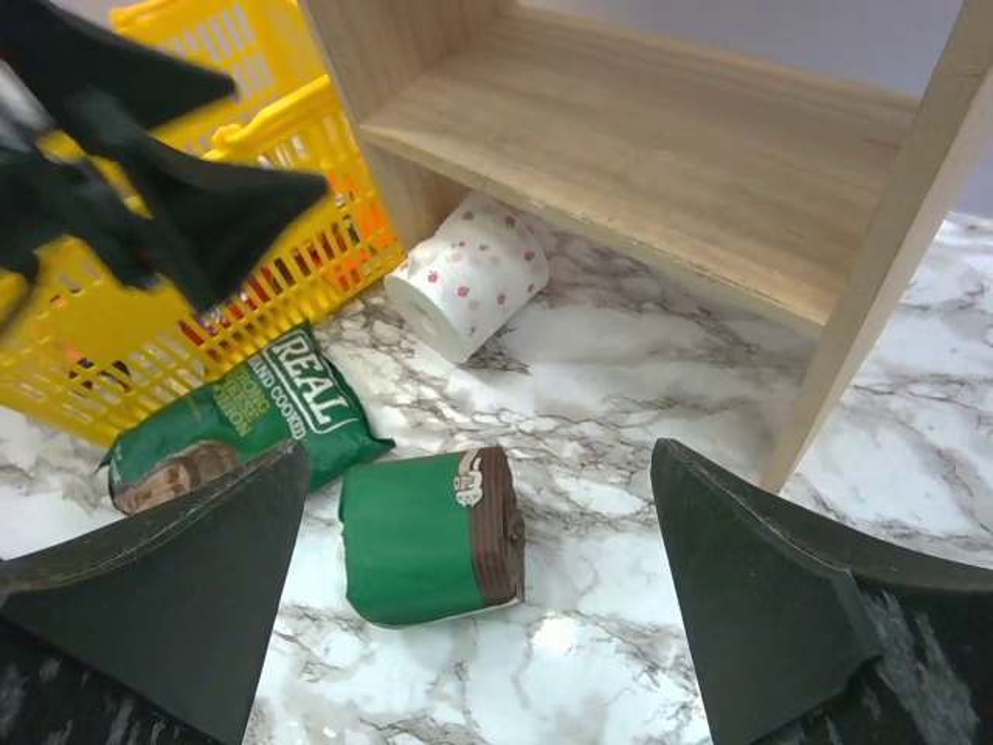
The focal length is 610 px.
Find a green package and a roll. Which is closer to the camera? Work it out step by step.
Green package: pixel (432, 534), depth ~ 40.1 cm
Roll: pixel (460, 286), depth ~ 51.0 cm
Compare the depths: 40.1 < 51.0
Answer: green package
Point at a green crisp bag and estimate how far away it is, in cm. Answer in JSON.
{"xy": [284, 395], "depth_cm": 55.9}
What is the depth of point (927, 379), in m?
0.506
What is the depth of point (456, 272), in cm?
51.5
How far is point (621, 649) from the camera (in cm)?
43.4
